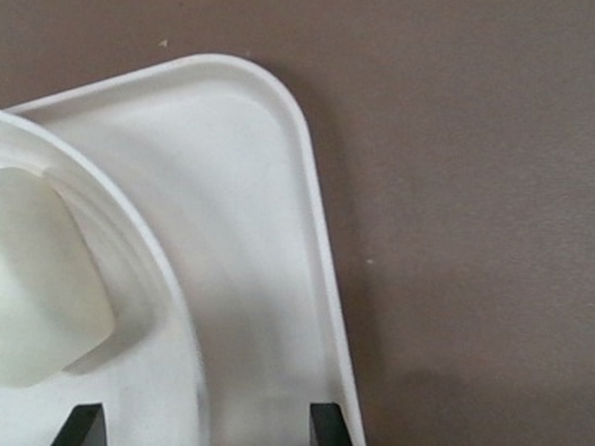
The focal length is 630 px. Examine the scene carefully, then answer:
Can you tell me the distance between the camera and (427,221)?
0.187 metres

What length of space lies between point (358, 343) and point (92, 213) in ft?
0.295

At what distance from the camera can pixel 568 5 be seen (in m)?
0.184

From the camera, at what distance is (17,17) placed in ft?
0.717

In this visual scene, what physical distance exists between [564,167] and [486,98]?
29 millimetres

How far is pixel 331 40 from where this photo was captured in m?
0.197

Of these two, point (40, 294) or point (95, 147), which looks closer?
point (40, 294)

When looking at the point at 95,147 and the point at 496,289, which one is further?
the point at 95,147

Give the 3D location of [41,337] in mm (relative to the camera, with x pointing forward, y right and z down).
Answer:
(170, -70, 31)

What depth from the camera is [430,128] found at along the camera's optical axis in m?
0.189

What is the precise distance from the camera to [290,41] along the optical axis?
200 millimetres

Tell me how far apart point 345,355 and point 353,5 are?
0.106m

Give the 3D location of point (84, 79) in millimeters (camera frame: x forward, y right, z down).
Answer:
(212, -74, -50)

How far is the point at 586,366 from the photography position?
17.6 centimetres

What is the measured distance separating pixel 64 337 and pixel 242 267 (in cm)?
5.5

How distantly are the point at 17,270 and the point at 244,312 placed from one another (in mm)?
66

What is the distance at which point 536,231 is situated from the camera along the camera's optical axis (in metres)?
0.181

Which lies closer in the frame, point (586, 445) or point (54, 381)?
point (586, 445)

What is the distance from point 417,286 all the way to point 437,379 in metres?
0.026

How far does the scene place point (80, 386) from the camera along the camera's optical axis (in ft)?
0.649

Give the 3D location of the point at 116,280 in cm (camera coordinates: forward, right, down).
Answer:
(19.4, -5.7, 1.8)
